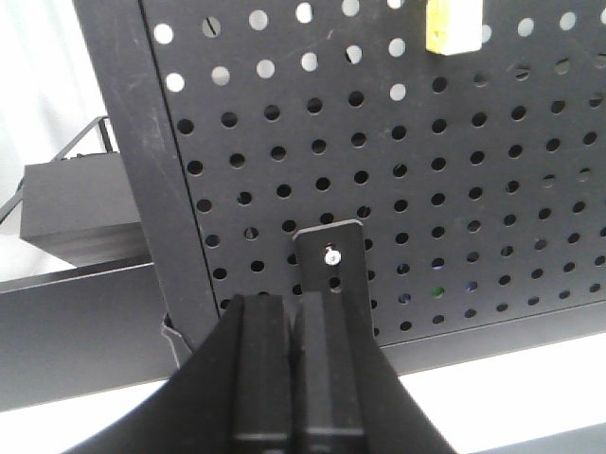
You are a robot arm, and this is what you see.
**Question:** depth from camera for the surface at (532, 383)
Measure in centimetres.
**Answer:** Approximately 23.1 centimetres.

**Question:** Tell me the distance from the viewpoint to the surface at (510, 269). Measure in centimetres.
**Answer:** Approximately 21.4 centimetres.

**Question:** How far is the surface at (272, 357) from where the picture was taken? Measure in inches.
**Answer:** Approximately 3.3 inches.

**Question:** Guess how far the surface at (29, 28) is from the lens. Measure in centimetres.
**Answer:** Approximately 81.8 centimetres.

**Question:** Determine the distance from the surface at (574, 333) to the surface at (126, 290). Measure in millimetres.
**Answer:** Approximately 224 millimetres.

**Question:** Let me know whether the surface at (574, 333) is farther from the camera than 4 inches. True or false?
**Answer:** True.

